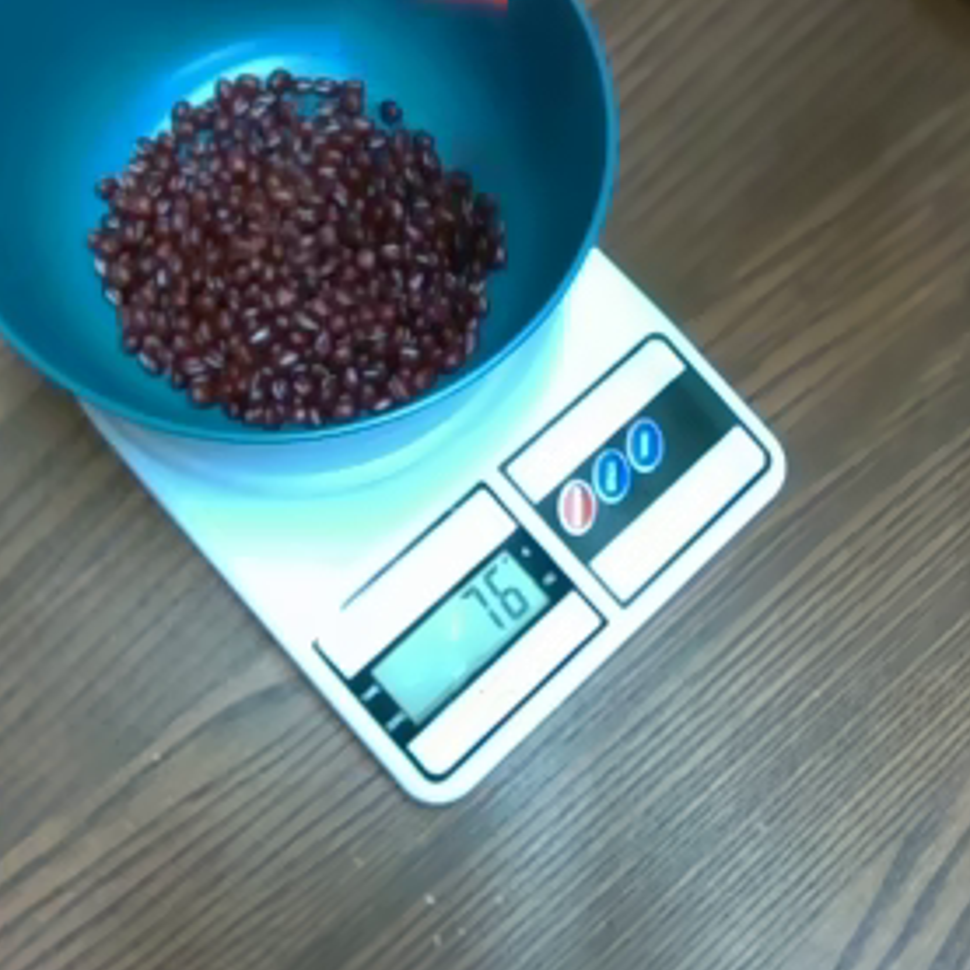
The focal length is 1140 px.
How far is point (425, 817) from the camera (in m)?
0.325
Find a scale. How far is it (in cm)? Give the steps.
Location: (449, 548)
Edge pixels: (259, 618), (636, 289)
Size in pixels = √((636 - 259)² + (618 - 289)²) = 500 px
Actual size ≈ 15.1 cm
Distance = focal length · actual size / size in pixels = 1140 · 15.1 / 500 = 34.4 cm
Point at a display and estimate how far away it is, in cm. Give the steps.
Location: (488, 611)
Edge pixels: (393, 699), (526, 575)
Size in pixels = √((526 - 393)² + (699 - 575)²) = 182 px
Actual size ≈ 5.1 cm
Distance = focal length · actual size / size in pixels = 1140 · 5.1 / 182 = 31.9 cm
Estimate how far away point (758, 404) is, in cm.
37.4
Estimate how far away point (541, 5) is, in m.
0.305
